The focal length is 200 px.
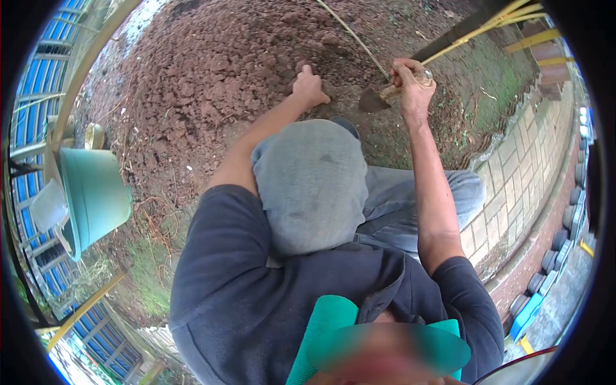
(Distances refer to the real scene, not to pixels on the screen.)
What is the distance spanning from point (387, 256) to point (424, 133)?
214 millimetres

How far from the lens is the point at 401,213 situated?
41.2 centimetres

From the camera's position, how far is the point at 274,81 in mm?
514

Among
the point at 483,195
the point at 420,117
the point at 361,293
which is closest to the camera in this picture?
the point at 361,293

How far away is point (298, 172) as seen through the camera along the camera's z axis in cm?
16.0

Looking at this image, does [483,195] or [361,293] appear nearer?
[361,293]

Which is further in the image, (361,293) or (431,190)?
(431,190)

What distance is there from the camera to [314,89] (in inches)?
17.17

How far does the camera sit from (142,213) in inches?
27.17

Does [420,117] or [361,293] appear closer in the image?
[361,293]

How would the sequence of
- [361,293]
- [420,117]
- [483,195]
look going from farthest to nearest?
1. [483,195]
2. [420,117]
3. [361,293]

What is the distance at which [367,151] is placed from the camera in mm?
548

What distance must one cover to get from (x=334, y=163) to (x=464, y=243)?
986 mm

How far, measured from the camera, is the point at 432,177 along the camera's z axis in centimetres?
28.0

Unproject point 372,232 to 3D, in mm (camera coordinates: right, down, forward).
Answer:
(164, 100, 424)

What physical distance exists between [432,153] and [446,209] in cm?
9.7

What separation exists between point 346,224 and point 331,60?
21.18 inches

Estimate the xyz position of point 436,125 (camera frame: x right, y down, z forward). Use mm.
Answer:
(422, -196, 485)

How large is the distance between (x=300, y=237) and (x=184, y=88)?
2.059 feet

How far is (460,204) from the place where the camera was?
1.074 ft

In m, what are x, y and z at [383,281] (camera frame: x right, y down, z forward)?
(0.092, 0.104, 0.189)

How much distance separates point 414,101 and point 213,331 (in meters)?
0.391

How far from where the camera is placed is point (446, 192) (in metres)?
0.268
